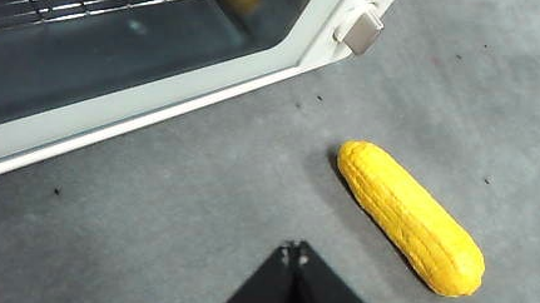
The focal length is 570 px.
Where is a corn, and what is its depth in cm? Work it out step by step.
Pixel: (410, 215)
Endpoints: (343, 142), (475, 290)
Size in the image = sqrt((475 - 343)**2 + (290 - 142)**2) = 198 px
Physical size ~ 13.7 cm
Depth = focal length * physical size / size in the image = 570 * 13.7 / 198 = 39.4 cm
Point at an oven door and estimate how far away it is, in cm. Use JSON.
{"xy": [97, 45], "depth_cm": 32.3}
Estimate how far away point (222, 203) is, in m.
0.375
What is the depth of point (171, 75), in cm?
32.1
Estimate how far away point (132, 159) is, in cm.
36.5
